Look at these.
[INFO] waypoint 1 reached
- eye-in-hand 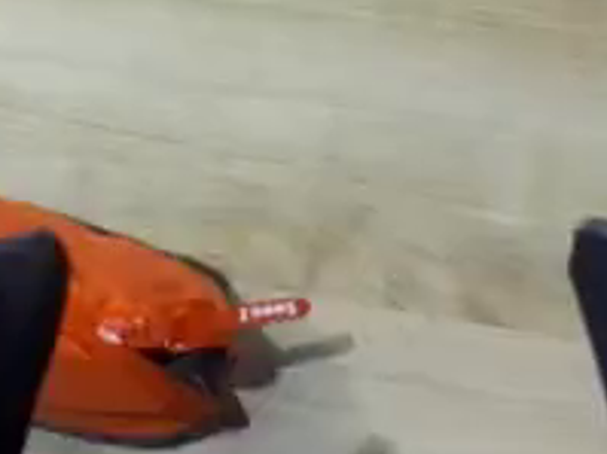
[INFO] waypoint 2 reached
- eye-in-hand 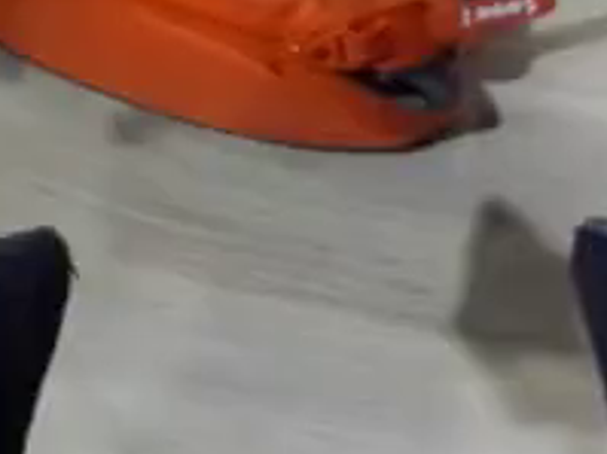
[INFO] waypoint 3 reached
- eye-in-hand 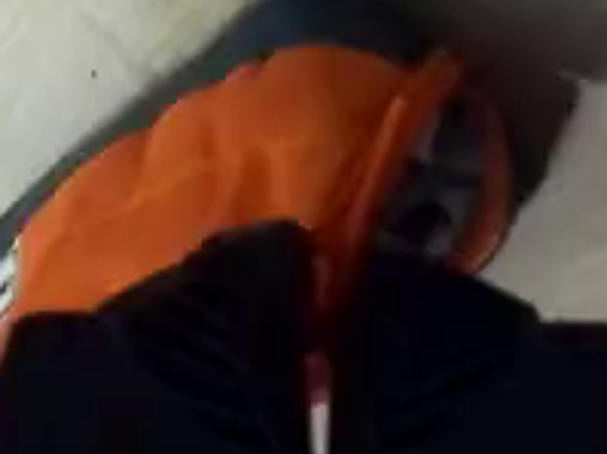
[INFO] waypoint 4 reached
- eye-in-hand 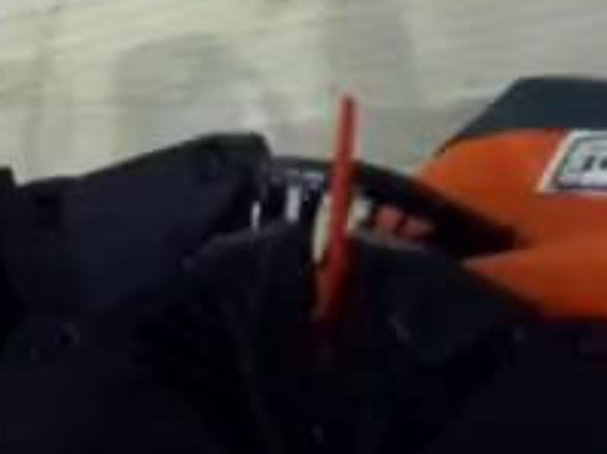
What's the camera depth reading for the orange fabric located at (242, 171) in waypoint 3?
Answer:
22.6 cm
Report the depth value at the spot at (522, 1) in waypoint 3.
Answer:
23.3 cm
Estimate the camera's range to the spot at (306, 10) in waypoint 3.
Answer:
24.7 cm
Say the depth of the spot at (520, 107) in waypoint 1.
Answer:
50.5 cm
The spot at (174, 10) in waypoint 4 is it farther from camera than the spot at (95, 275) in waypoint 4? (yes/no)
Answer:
Yes
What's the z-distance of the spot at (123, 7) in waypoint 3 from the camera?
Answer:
30.1 cm
